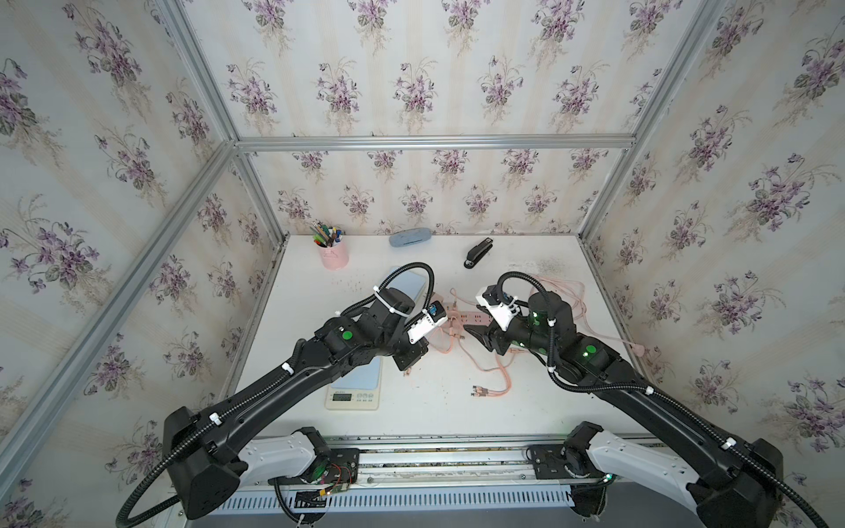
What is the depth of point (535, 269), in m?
1.12
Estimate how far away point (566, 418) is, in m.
0.82
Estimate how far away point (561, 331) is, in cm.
54.3
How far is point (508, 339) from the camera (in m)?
0.64
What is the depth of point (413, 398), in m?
0.84
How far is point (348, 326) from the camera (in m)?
0.52
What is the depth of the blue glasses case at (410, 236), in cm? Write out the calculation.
Actual span ≈ 16.2 cm
Edges: (388, 241), (431, 231)
Span in the image = sqrt((431 - 388)^2 + (241 - 231)^2) = 44 px
Focal length ≈ 320 px
Distance from the camera = focal length * actual span / span in the image = 320 * 16.2 / 44 = 117.8 cm
